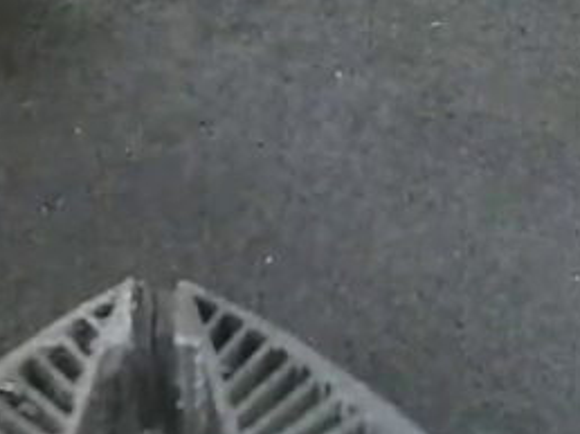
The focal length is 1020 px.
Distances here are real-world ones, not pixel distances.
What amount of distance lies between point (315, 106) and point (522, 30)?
4.5cm

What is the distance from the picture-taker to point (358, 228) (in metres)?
0.182

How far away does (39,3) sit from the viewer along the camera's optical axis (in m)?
0.192

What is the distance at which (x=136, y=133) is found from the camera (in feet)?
0.604

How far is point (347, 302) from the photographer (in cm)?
17.7

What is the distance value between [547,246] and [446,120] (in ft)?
0.096

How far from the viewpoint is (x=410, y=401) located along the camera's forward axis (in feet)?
0.563

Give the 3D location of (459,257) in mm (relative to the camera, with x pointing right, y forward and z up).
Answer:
(30, 182, -7)

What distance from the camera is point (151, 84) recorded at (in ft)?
0.618

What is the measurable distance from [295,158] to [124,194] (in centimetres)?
3.2

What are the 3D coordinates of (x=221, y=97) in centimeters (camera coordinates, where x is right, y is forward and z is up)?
(-1.3, 18.9, 2.2)

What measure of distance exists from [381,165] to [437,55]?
0.088 ft

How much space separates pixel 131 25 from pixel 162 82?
14 millimetres

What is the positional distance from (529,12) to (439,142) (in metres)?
0.036

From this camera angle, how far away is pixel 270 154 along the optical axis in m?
0.186

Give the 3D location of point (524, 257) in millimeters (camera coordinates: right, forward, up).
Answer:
(41, 184, -7)

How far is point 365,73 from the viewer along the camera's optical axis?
195mm

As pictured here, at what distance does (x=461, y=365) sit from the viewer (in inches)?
6.89
